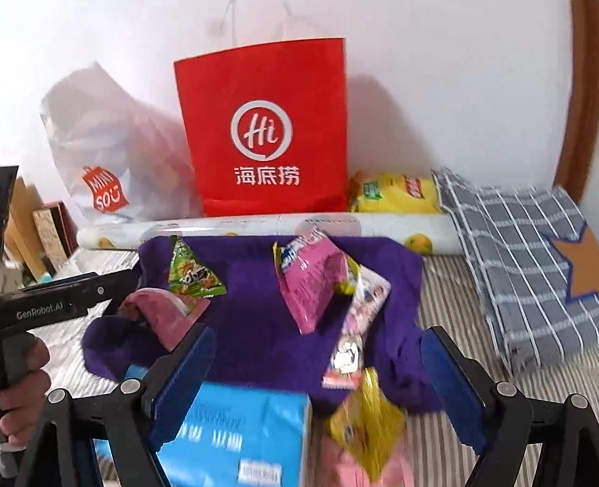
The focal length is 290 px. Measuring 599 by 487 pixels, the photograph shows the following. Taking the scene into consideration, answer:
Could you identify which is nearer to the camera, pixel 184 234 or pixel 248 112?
pixel 248 112

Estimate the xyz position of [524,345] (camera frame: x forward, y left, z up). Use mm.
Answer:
(201, -215, -97)

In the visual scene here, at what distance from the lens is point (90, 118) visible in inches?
12.07

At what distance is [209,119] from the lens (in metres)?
0.351

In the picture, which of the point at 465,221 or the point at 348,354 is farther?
the point at 465,221

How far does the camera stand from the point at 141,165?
37.8 centimetres

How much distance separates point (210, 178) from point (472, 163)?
1.490 feet

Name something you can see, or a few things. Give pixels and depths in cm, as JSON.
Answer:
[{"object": "bright pink packet", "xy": [310, 282], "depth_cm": 26.9}, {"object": "folded checked cloth", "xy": [532, 259], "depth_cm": 28.3}, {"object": "printed sachet", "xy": [357, 325], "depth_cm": 24.9}, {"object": "yellow packet", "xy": [366, 426], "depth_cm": 14.2}, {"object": "blue pack", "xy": [237, 442], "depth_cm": 14.5}, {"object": "yellow chip bag", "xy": [393, 194], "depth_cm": 40.8}]

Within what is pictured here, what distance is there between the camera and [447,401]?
7.1 cm

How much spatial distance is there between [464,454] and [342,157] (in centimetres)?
35.2

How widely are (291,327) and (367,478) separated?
0.547 ft

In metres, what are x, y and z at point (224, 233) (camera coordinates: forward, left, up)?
(0.377, 0.101, 0.013)

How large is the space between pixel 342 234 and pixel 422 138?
24.8cm

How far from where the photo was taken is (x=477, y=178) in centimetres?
46.1

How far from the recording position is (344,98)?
304 millimetres

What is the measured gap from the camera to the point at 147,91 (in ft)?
1.457

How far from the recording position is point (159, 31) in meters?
0.373
